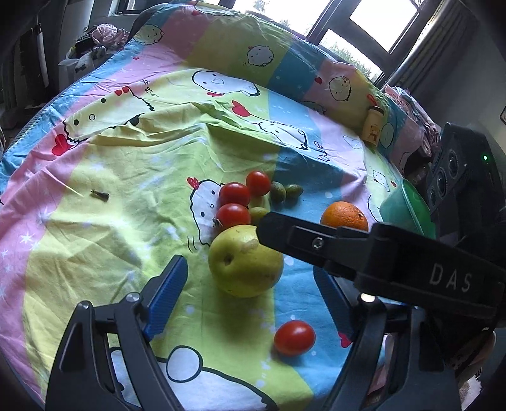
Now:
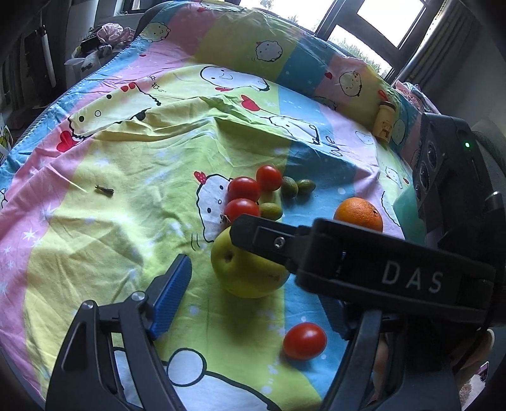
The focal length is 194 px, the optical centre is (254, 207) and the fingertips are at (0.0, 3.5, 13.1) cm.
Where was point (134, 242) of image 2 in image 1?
[131, 245]
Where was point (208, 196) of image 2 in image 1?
[201, 201]
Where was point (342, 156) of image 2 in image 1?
[330, 161]
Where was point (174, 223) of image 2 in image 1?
[169, 227]
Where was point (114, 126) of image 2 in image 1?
[108, 131]
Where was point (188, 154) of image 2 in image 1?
[181, 160]
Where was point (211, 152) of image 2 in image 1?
[203, 158]
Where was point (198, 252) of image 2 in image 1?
[195, 254]
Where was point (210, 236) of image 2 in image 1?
[205, 238]
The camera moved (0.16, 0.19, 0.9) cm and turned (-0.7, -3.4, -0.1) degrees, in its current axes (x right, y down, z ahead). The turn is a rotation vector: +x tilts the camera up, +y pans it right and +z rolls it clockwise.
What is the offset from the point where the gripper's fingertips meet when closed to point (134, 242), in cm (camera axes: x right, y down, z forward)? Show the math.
Match in image 1: (131, 245)
Lens distortion: too large to triangulate
Estimated depth: about 11.3 cm
Right of the camera: about -8.2 cm
Down from the camera: about 2.4 cm
From the fingertips = (right, down, depth) - fingertips = (-8.2, 2.4, 11.3) - (0.0, 3.5, 13.1) = (-8.2, -1.1, -1.8) cm
Is that point where the fingertips would close? no
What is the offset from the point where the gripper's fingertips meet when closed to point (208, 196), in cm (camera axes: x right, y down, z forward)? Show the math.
Match in image 1: (201, 201)
Lens distortion: small
With the camera's turn undone = (201, 201) rotated by (0.7, 3.4, 0.1) degrees = (213, 199)
Parallax in x = 213 - 208 = 5 px, too small to triangulate
Estimated depth: about 15.8 cm
Right of the camera = (x - centre x) * depth / focal length = (208 - 254) * 15.8 / 194 = -3.7 cm
Down from the camera = (y - centre y) * depth / focal length = (196 - 207) * 15.8 / 194 = -0.9 cm
From the fingertips = (right, down, depth) - fingertips = (-3.7, -0.9, 15.8) - (0.0, 3.5, 13.1) = (-3.7, -4.4, 2.7) cm
Is that point where the fingertips would close? no
